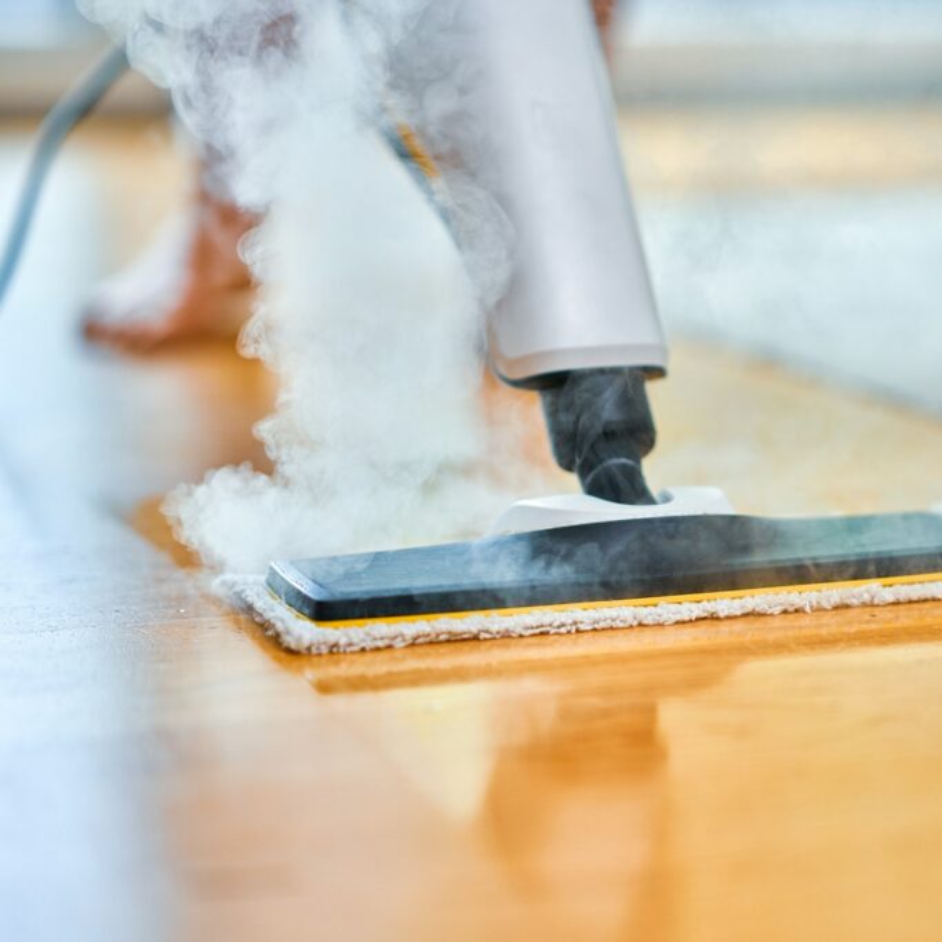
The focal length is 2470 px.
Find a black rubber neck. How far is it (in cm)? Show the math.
Pixel: (602, 431)
Edges: (581, 370), (629, 504)
Apparent span = √((629 - 581)² + (504 - 370)²) = 142 px
Actual span ≈ 5.4 cm
Depth = focal length × actual span / apparent span = 2470 × 5.4 / 142 = 93.9 cm
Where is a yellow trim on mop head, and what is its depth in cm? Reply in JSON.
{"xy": [654, 599], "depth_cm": 90.5}
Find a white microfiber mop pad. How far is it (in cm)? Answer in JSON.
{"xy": [615, 614], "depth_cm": 89.4}
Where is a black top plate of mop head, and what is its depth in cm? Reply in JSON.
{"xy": [639, 564], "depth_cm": 90.7}
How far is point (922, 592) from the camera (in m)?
0.926
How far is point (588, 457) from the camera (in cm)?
94.9
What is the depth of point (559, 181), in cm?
94.9
